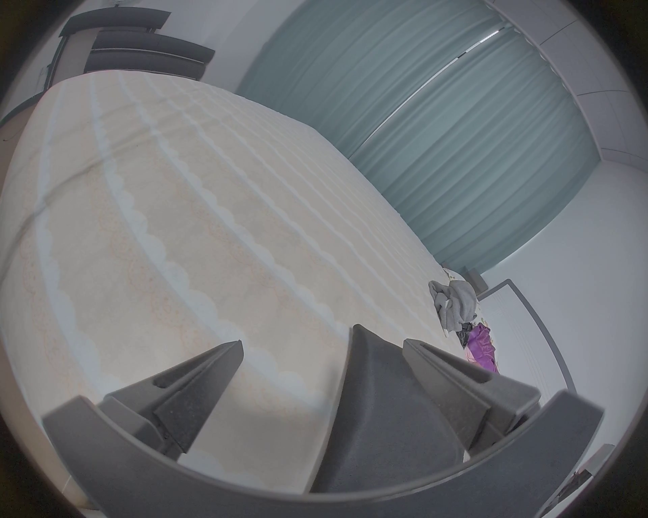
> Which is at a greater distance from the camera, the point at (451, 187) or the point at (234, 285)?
Looking at the point at (451, 187) and the point at (234, 285), the one further back is the point at (451, 187).
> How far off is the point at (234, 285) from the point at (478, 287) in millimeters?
As the crow flies, the point at (478, 287) to the point at (234, 285) is 1838 millimeters.
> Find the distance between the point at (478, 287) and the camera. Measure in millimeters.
Judging by eye, the point at (478, 287) is 1231 millimeters from the camera.
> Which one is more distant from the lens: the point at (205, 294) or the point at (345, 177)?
As for the point at (205, 294) and the point at (345, 177), the farther away is the point at (345, 177).
